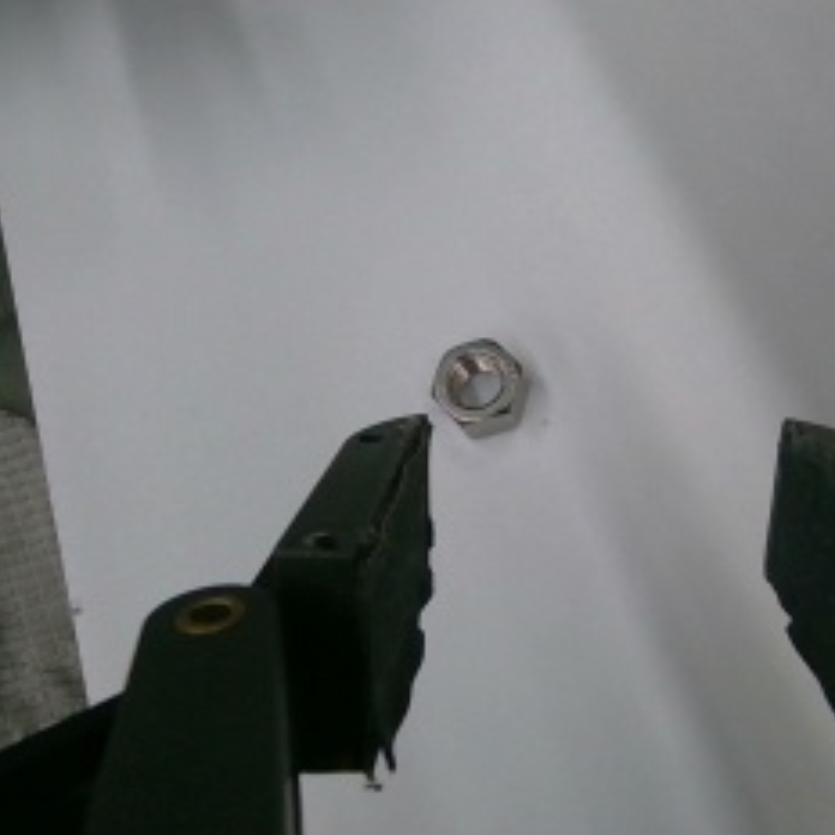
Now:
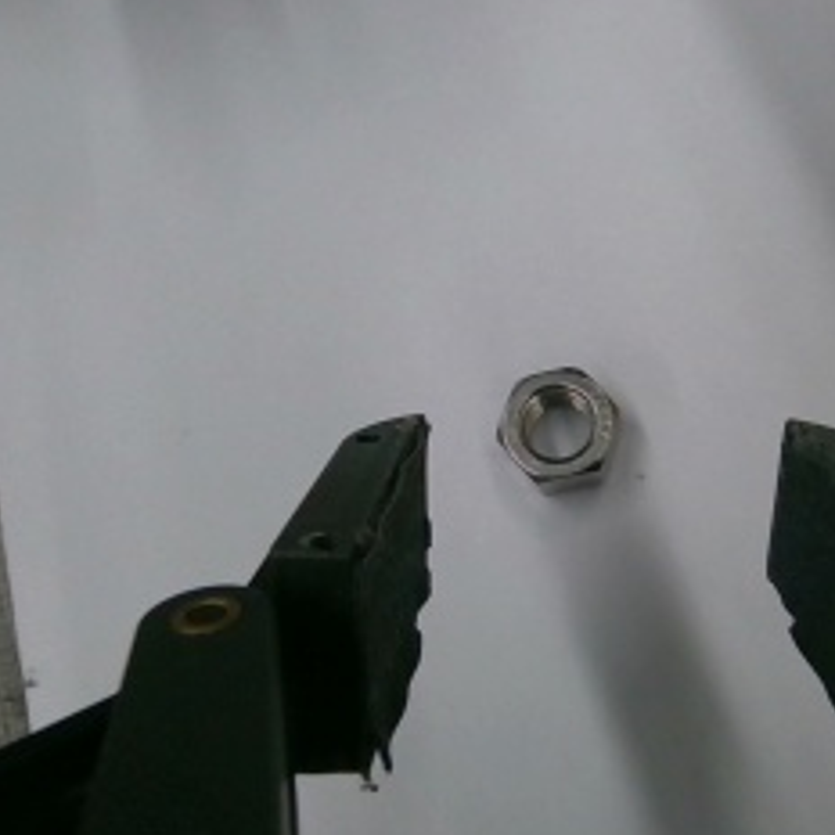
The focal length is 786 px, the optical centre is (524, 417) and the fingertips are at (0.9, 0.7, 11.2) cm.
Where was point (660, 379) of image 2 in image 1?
[558, 346]
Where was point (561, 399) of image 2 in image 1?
[477, 362]
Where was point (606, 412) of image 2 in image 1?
[511, 369]
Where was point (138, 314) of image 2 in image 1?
[153, 321]
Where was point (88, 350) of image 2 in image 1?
[114, 352]
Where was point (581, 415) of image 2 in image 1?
[493, 373]
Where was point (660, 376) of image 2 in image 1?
[556, 341]
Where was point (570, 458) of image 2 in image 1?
[486, 405]
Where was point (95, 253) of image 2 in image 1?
[117, 273]
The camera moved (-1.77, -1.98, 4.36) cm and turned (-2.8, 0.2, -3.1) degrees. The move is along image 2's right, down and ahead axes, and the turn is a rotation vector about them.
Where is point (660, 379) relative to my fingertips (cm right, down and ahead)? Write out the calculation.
Match in image 1: (558, 346)
Lens distortion: small
Corrected for the turn = (558, 346) rotated by (2.8, -0.2, 3.1) degrees = (560, 309)
Shift in x = 560 − 660 = -100 px
Pixels from centre = 560 − 524 = 36 px
Depth = (focal length × move right − pixels from centre × move ahead) / shift = (786 × (-1.77) − 36 × 4.36) / (-100) = (-1391.22 − 156.96) / (-100) = -1548.18 / (-100) = 15.5 cm
Right of the camera = (x − centre x) × depth / focal length = (660 − 524) × 15.5 / 786 = 2.7 cm
Down from the camera = (y − centre y) × depth / focal length = (379 − 417) × 15.5 / 786 = -0.7 cm
Offset = (right, down, depth) − fingertips = (2.7, -0.7, 15.5) − (0.9, 0.7, 11.2) = (1.8, -1.4, 4.3) cm
Between the fingers? no
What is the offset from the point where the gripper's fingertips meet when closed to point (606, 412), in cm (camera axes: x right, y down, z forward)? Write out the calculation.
Match in image 1: (511, 369)
Lens distortion: small
Corrected for the turn = (511, 369) rotated by (2.8, -0.2, 3.1) degrees = (512, 330)
Shift in x = 512 − 606 = -94 px
Pixels from centre = 512 − 524 = -12 px
Depth = (focal length × move right − pixels from centre × move ahead) / shift = (786 × (-1.77) − (-12) × 4.36) / (-94) = (-1391.22 − (-52.32)) / (-94) = -1338.9 / (-94) = 14.2 cm
Right of the camera = (x − centre x) × depth / focal length = (606 − 524) × 14.2 / 786 = 1.5 cm
Down from the camera = (y − centre y) × depth / focal length = (412 − 417) × 14.2 / 786 = -0.1 cm
Offset = (right, down, depth) − fingertips = (1.5, -0.1, 14.2) − (0.9, 0.7, 11.2) = (0.6, -0.8, 3.0) cm
Between the fingers? no
